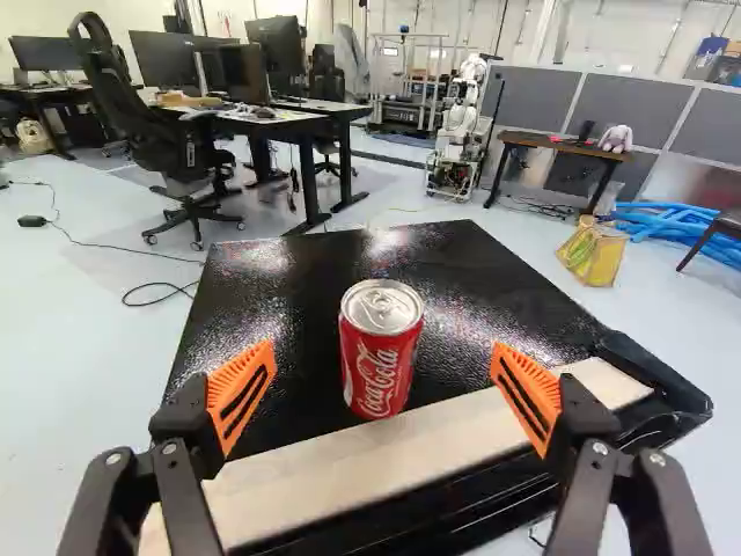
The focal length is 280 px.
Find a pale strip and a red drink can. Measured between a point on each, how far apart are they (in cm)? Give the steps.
Pale strip: at (347, 465), depth ≈ 19.9 cm
Red drink can: at (380, 358), depth ≈ 18.3 cm
Difference across the image ≈ 8.4 cm
Depth difference = 19.9 - 18.3 = 1.6 cm
Total distance = √(difference across the image² + depth difference²) = √(8.4² + 1.6²) = 8.6 cm
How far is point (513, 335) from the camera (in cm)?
31.1
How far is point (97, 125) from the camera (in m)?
3.748
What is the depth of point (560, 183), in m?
2.787
